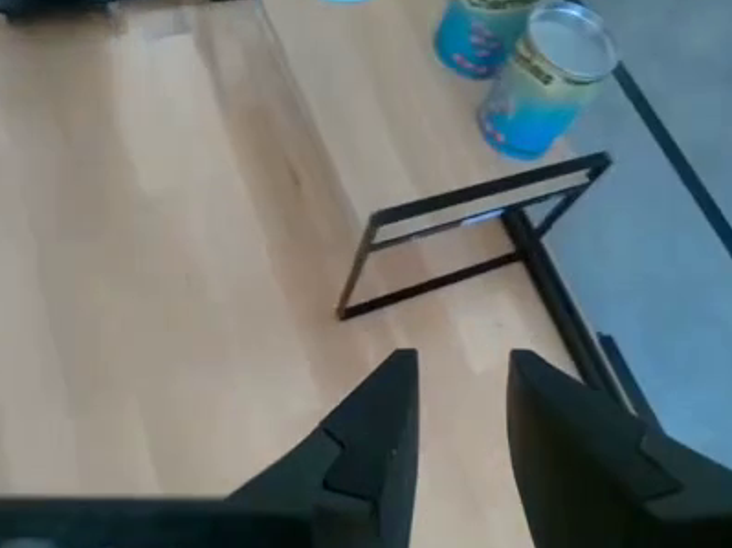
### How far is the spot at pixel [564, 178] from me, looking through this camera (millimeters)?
439

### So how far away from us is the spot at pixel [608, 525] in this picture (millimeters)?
63

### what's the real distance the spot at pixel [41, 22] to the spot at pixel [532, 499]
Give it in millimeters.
699

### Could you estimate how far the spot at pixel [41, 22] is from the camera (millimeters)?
614

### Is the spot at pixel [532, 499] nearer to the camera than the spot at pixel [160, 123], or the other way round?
spot at pixel [532, 499]

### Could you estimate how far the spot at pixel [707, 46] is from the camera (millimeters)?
2231

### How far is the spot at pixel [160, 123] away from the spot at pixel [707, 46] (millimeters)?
2375

